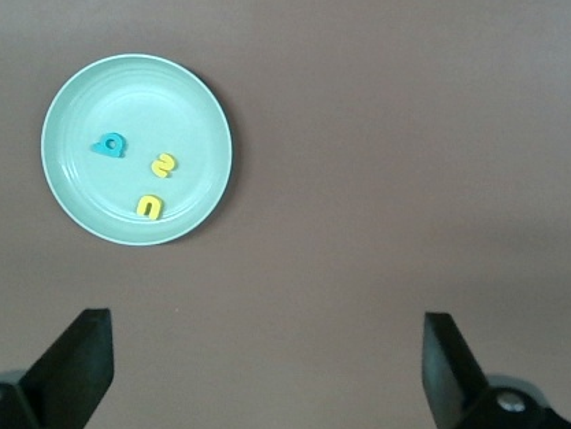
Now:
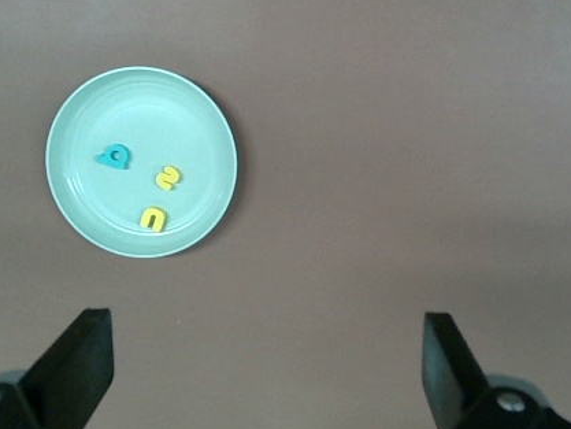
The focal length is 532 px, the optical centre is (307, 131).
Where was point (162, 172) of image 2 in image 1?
[157, 159]
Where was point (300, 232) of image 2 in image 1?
[296, 218]
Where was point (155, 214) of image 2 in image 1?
[151, 202]
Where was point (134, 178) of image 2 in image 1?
[130, 166]
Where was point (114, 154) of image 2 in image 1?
[109, 142]
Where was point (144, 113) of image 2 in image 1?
[138, 101]
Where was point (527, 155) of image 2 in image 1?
[523, 136]
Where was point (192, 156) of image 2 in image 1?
[187, 144]
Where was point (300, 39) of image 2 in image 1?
[293, 24]
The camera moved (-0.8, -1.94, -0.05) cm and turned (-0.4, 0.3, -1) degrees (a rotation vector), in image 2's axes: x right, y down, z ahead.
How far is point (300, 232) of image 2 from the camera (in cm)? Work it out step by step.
In image 1: (296, 218)
Lens distortion: small
With the camera's turn undone = (296, 218) rotated by (0.4, -0.3, 1) degrees = (292, 214)
Disparity in y = 214 - 232 = -18 px
Pixels from centre = 214 - 131 = 83 px
Depth = (focal length · move down - pixels from centre · move ahead) / disparity = (532 · (-1.94) - 83 · (-0.05)) / (-18) = (-1032.08 - (-4.15)) / (-18) = -1027.93 / (-18) = 57.1 cm
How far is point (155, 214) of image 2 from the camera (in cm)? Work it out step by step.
In image 1: (151, 202)
Lens distortion: small
With the camera's turn undone = (151, 202) rotated by (0.4, -0.3, 1) degrees = (147, 196)
Disparity in y = 196 - 214 = -18 px
Pixels from centre = 196 - 131 = 65 px
Depth = (focal length · move down - pixels from centre · move ahead) / disparity = (532 · (-1.94) - 65 · (-0.05)) / (-18) = (-1032.08 - (-3.25)) / (-18) = -1028.83 / (-18) = 57.2 cm
